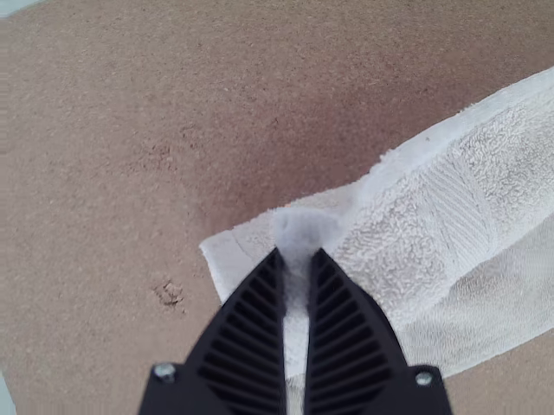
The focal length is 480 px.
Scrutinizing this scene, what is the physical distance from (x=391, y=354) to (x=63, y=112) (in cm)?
21.4

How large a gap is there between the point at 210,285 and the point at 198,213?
3.6cm

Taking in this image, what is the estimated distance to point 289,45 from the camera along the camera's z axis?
239mm

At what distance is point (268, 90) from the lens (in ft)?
0.778

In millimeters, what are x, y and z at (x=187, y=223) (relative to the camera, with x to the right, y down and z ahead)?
(-54, 4, 230)

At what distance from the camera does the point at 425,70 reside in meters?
0.251

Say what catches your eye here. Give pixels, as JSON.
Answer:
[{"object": "towel", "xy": [408, 224]}]

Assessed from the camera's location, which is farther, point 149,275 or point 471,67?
point 471,67

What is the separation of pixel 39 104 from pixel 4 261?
3.50 inches

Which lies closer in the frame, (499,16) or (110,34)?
(110,34)

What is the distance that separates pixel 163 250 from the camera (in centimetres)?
22.8

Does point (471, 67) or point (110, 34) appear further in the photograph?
point (471, 67)

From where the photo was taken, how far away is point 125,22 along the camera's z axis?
22.7 centimetres

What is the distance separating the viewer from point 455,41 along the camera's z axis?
0.255m

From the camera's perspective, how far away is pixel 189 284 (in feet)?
0.754

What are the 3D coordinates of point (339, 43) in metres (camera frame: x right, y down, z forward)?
(0.022, -0.093, 0.244)

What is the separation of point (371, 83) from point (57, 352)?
22.5 centimetres

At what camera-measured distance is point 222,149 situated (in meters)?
0.233
